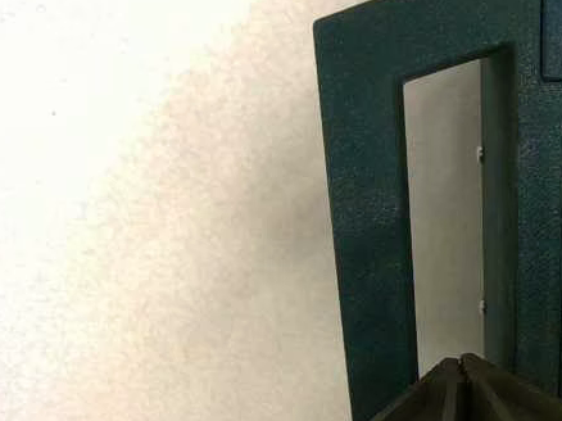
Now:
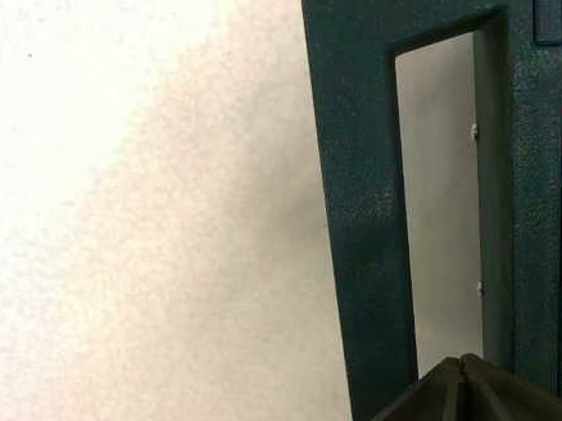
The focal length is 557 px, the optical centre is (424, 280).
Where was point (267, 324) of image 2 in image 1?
[266, 333]
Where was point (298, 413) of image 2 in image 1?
out of view
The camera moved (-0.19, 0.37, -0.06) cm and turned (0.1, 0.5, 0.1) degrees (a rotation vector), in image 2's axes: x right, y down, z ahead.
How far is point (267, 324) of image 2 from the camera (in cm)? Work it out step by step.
Match in image 1: (266, 333)
Lens distortion: small
Without the rotation = (266, 333) rotated by (-0.1, -0.5, -0.1) degrees = (261, 334)
Disparity in y = 334 - 324 = 10 px
Pixels from centre = 334 - 280 = 54 px
Depth = (focal length · move down - pixels from centre · move ahead) / disparity = (557 · 0.37 - 54 · (-0.06)) / 10 = (206.09 - (-3.24)) / 10 = 209.33 / 10 = 20.9 cm
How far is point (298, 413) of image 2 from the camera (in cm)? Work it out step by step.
Match in image 1: out of view, so can't triangulate
Depth by eye ≈ 21.4 cm
